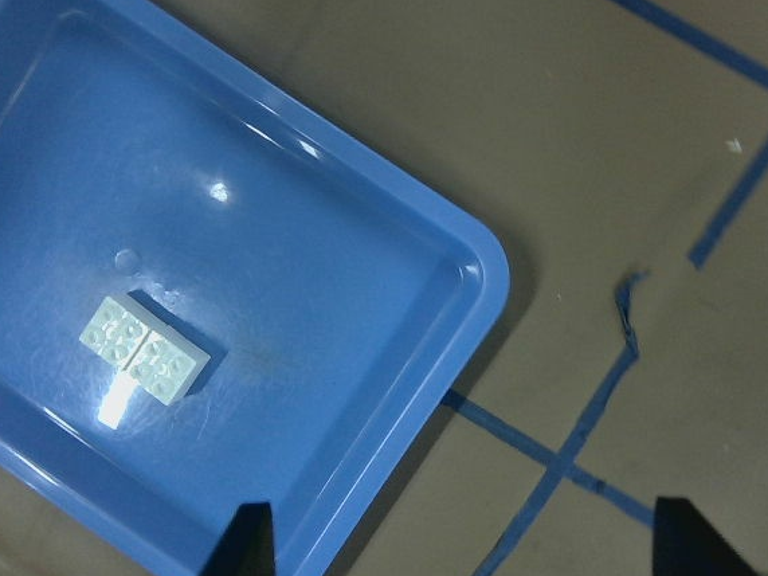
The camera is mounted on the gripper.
Along the camera's viewing axis, the blocks are 0.353 metres out.
Along the gripper's pointing direction, the tray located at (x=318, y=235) lies ahead of the fingertips by 0.206 metres.
The side of the gripper that the blocks is on is the left.
